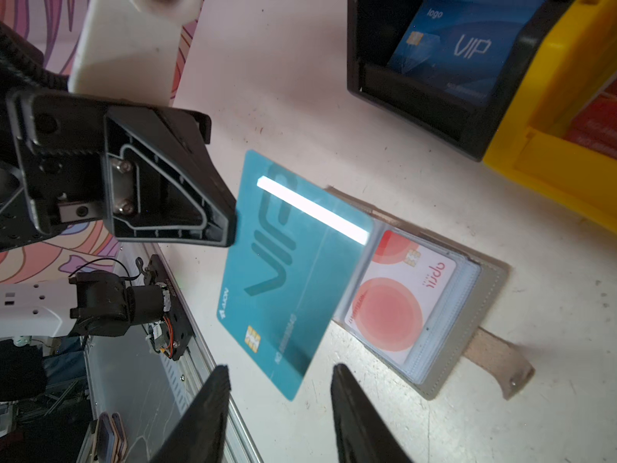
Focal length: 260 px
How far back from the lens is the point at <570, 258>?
About 0.170 m.
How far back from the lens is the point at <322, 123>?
About 0.283 m.
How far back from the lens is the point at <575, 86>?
About 0.146 m.
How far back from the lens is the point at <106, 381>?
About 0.623 m.
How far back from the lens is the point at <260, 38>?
About 0.357 m.
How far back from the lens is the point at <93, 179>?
About 0.132 m.
